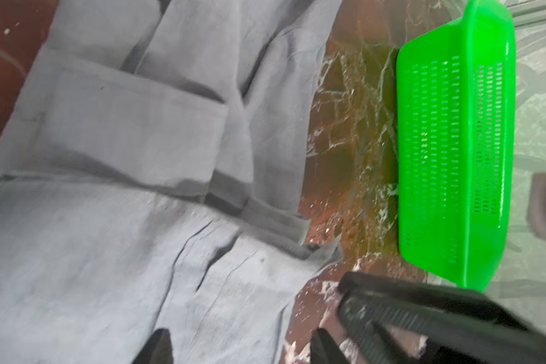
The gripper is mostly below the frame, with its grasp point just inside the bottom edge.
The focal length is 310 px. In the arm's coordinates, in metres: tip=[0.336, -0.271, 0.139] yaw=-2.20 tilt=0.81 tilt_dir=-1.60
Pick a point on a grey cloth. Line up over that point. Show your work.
Grey cloth: at (166, 96)
Going straight down, the gripper lands at: (102, 251)
Offset right in the image ≈ 0.020 m
Offset up in the image ≈ 0.086 m
Image right, in the arm's axes = (cos(yaw), sin(yaw)) = (cos(-2.20), sin(-2.20)) = (-0.589, -0.808)
Image up, in the arm's axes = (-sin(yaw), cos(yaw)) = (0.808, -0.589)
Move = offset right × image right + offset up × image up = 0.020 × (-0.589, -0.808) + 0.086 × (0.808, -0.589) = (0.058, -0.067) m
Goal = tip + move = (0.336, -0.271) + (0.058, -0.067) = (0.394, -0.338) m
Distance to move = √(0.058² + (-0.067)²) = 0.089 m
Lined up already (within 0.02 m)? 0.089 ≥ 0.02, so no
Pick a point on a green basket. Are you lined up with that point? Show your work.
Green basket: at (457, 81)
Going straight down, the gripper lands at: (102, 251)
Offset right in the image ≈ 0.375 m
Offset up in the image ≈ 0.139 m
Image right, in the arm's axes = (cos(yaw), sin(yaw)) = (cos(-2.20), sin(-2.20)) = (-0.589, -0.808)
Image up, in the arm's axes = (-sin(yaw), cos(yaw)) = (0.808, -0.589)
Move = offset right × image right + offset up × image up = 0.375 × (-0.589, -0.808) + 0.139 × (0.808, -0.589) = (-0.109, -0.385) m
Goal = tip + move = (0.336, -0.271) + (-0.109, -0.385) = (0.227, -0.656) m
Distance to move = √((-0.109)² + (-0.385)²) = 0.400 m
Lined up (within 0.02 m)? 0.400 ≥ 0.02, so no
